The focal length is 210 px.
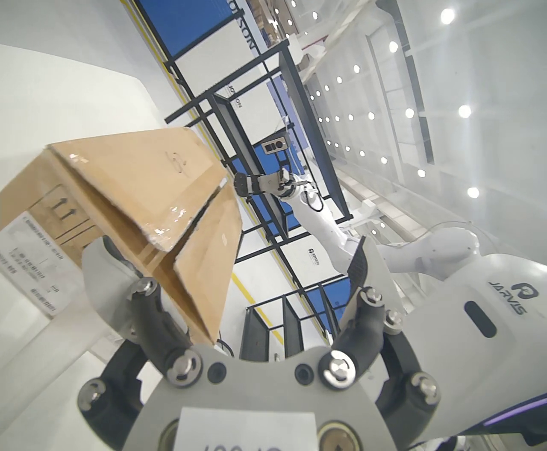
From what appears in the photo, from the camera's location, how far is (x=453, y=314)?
1.151ft

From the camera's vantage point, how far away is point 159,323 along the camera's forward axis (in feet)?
0.221

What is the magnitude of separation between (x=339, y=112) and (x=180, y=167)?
6.481m

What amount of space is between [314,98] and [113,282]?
6558 mm

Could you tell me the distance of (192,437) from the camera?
0.042 m

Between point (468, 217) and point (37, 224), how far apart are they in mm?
6234

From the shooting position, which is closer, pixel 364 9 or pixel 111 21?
pixel 111 21

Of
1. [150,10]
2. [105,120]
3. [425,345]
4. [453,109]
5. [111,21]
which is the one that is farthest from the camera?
[453,109]

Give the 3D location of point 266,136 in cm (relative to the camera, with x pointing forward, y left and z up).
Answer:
(288.5, -7.0, 131.5)

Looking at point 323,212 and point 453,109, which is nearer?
point 323,212

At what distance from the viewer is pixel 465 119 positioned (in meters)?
3.448

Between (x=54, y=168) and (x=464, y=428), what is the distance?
0.623m

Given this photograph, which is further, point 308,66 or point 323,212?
point 308,66

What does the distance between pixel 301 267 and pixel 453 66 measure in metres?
4.367

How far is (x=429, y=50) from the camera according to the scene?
3300mm

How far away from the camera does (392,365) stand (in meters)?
0.071

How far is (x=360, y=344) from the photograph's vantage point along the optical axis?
0.062m

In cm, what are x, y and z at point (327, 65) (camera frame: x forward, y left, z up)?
(497.0, -167.6, 411.6)

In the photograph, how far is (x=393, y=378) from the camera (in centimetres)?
6.8

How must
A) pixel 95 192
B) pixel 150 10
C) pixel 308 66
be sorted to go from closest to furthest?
pixel 95 192 < pixel 150 10 < pixel 308 66

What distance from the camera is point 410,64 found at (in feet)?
12.025

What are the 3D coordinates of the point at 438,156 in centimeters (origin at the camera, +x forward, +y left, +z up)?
(426.6, -386.4, 158.9)

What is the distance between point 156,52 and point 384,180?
5670 millimetres
